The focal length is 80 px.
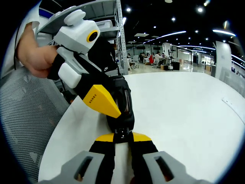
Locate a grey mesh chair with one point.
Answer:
(23, 127)

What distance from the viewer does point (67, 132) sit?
12.9 cm

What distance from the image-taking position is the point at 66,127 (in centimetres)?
14.3

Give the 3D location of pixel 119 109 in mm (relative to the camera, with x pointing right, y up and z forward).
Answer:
(-7, -20, 112)

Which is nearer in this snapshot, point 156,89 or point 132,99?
point 132,99

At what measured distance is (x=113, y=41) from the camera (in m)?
1.422

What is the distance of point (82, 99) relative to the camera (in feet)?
0.281

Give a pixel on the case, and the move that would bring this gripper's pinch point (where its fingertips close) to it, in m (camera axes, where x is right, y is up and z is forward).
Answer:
(120, 101), offset (-0.009, 0.053, -0.012)

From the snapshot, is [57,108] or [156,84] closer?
[57,108]

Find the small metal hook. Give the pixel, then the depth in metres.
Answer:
(121, 133), 0.113 metres

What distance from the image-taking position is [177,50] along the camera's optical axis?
4.448 meters

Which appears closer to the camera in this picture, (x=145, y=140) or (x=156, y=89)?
(x=145, y=140)

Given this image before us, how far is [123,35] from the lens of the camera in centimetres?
73.6

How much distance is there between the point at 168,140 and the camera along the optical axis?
100 millimetres

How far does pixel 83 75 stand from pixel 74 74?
0.039ft

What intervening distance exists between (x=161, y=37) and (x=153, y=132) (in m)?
6.538

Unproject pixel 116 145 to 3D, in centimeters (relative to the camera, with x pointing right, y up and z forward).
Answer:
(-1.2, -7.8, 10.7)

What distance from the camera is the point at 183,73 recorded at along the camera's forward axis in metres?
0.461

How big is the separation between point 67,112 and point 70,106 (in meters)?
0.034

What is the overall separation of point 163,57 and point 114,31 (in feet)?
13.931
